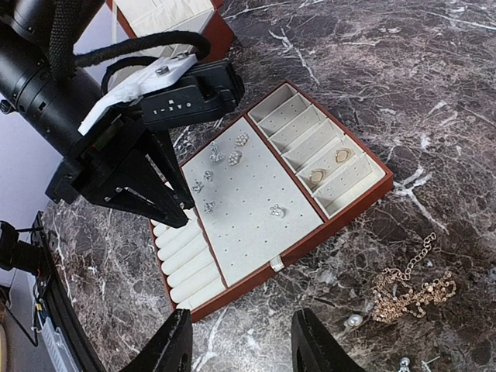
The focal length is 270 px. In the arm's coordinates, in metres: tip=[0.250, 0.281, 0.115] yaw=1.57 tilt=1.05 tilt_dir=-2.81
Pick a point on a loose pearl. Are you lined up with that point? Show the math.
Loose pearl: pixel (355, 320)
Where the gripper would land, going straight down: (312, 319)
Gap right in the image ≈ 0.033 m
Gap up in the image ≈ -0.004 m
Image right, in the arm's axes = (cos(yaw), sin(yaw)) = (cos(1.57), sin(1.57)) = (0.001, 1.000)
Image up, in the arm's axes = (-sin(yaw), cos(yaw)) = (-1.000, 0.001)
Move = gap right × image right + gap up × image up = 0.033 × (0.001, 1.000) + (-0.004) × (-1.000, 0.001) = (0.004, 0.033) m
Target = tip + move = (0.250, 0.281) + (0.004, 0.033) = (0.254, 0.314) m
Distance to move = √(0.004² + 0.033²) = 0.033 m
Lined up (within 0.02 m)? 0.033 ≥ 0.02, so no
